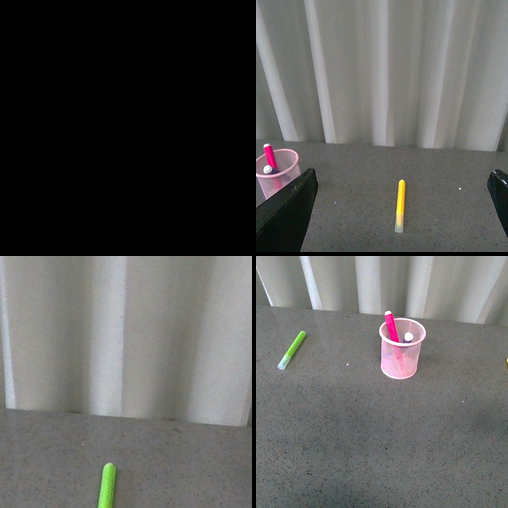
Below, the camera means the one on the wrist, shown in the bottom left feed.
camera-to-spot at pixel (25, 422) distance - 26.2 inches.
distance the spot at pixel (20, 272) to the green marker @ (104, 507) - 12.7 inches.
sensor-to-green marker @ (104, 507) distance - 19.1 inches.
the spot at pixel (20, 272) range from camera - 23.6 inches.
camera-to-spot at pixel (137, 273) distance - 23.2 inches.
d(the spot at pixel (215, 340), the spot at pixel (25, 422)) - 11.7 inches.
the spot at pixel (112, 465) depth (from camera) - 21.8 inches.
